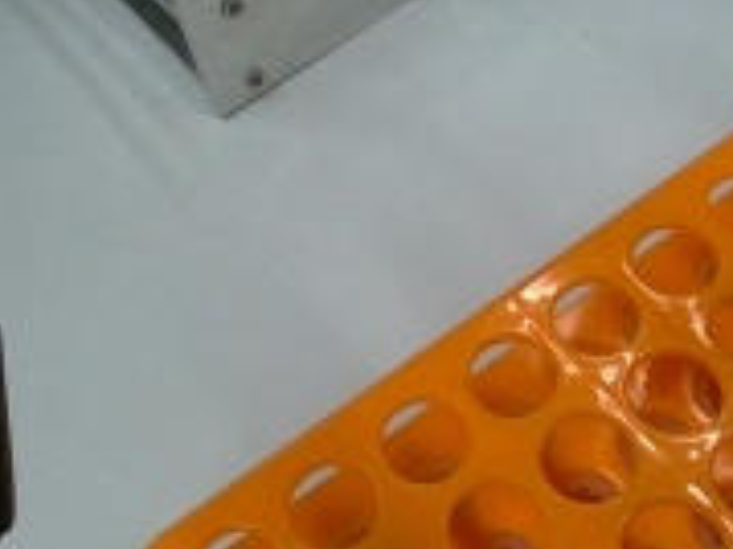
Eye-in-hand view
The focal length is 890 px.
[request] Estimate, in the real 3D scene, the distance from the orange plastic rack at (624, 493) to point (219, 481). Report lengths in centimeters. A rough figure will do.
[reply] approx 11 centimeters
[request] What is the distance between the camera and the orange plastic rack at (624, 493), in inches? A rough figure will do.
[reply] About 7 inches.
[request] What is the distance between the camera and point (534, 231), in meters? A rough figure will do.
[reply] The depth is 0.26 meters.
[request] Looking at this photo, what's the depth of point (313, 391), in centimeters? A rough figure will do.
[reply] It's about 24 centimeters away.
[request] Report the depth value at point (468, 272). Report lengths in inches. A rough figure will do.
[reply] That's 10 inches.
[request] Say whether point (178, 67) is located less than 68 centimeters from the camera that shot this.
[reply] yes
